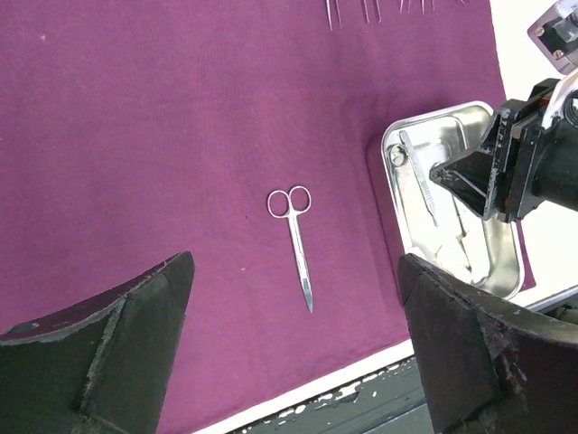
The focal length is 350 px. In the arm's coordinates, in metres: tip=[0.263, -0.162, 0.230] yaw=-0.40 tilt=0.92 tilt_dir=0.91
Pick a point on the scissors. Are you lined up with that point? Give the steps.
Scissors: pixel (292, 212)
Where the gripper would land if lowered straight down: (230, 237)
Offset right in the image ≈ 0.064 m
Offset up in the image ≈ 0.025 m
Image right, in the arm's axes = (cos(yaw), sin(yaw)) = (cos(-0.40), sin(-0.40)) = (0.921, -0.389)
Image up, in the arm's axes = (-sin(yaw), cos(yaw)) = (0.389, 0.921)
Move = offset right × image right + offset up × image up = 0.064 × (0.921, -0.389) + 0.025 × (0.389, 0.921) = (0.069, -0.002) m
Goal = tip + move = (0.263, -0.162) + (0.069, -0.002) = (0.332, -0.164) m
Distance to move = √(0.069² + (-0.002)²) = 0.069 m
Lined up (within 0.02 m)? 0.069 ≥ 0.02, so no
